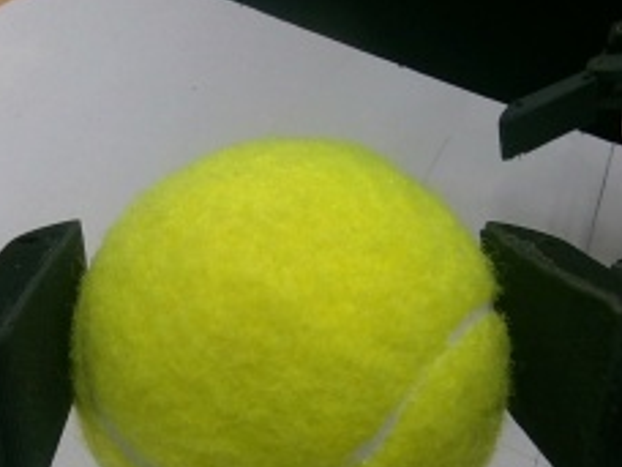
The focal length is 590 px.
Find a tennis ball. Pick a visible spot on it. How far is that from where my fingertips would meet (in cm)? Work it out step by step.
Where the fingertips would meet: at (268, 288), depth ≈ 10.8 cm
Tennis ball: at (293, 337), depth ≈ 7.8 cm
Forward = object depth - fingertip depth = 7.8 - 10.8 = -3.0 cm
Right of the fingertips ≈ 0.2 cm
Down from the fingertips ≈ 0.8 cm
Distance = √(forward² + right² + down²) = √((-3.0)² + 0.2² + 0.8²) = 3.1 cm
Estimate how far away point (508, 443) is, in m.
0.240
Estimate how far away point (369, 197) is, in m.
0.088
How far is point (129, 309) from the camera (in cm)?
8.7
